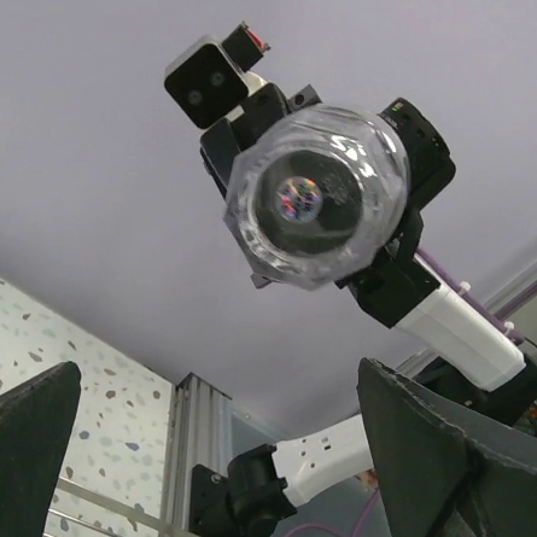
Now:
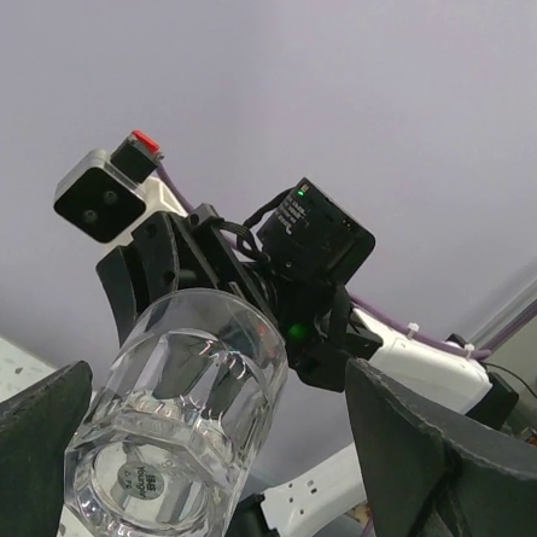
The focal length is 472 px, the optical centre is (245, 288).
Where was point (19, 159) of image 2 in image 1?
[27, 97]
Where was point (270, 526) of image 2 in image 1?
[279, 475]
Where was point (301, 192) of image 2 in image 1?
moved
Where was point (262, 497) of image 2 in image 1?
[274, 448]
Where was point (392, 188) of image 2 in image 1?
hidden
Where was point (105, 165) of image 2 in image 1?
moved
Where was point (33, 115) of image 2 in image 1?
[41, 49]
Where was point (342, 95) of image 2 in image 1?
[369, 38]
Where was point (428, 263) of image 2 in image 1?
[448, 223]
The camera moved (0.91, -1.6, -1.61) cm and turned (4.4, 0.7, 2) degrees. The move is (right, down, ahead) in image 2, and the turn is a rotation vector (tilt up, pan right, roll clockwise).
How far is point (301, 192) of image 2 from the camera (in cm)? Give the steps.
Match in image 1: it moved, so can't triangulate
Depth by eye ~ 31.1 cm
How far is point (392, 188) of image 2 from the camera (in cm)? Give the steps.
Match in image 1: hidden, so can't triangulate
Depth by eye ~ 70.1 cm
